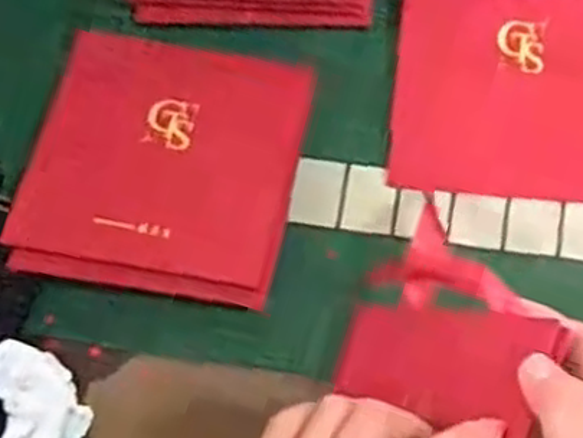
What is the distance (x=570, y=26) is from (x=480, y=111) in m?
0.071

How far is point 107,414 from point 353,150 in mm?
200

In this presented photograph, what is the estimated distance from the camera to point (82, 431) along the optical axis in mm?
496

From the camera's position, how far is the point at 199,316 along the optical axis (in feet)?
1.676

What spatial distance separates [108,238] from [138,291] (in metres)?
0.033

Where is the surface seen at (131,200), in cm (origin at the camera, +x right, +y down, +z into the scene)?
(-8.6, -0.9, 51.0)

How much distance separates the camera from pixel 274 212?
1.693ft

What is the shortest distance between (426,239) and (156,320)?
0.525 ft

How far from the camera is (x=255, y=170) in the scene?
521mm

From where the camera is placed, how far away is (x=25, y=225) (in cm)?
49.5

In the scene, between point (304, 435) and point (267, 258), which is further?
point (267, 258)

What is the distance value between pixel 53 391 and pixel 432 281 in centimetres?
21.3

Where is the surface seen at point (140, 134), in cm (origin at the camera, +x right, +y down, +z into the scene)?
(-8.3, -4.6, 52.4)

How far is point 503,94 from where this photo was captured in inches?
20.26

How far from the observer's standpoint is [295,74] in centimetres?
53.6

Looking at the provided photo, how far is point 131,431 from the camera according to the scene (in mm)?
506

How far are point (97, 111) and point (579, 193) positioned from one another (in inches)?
10.70

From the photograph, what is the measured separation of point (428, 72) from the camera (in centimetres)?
51.8

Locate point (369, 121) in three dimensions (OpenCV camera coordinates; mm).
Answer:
(45, -55, 521)

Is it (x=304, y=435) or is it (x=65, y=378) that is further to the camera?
(x=65, y=378)

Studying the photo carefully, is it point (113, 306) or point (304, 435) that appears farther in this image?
point (113, 306)
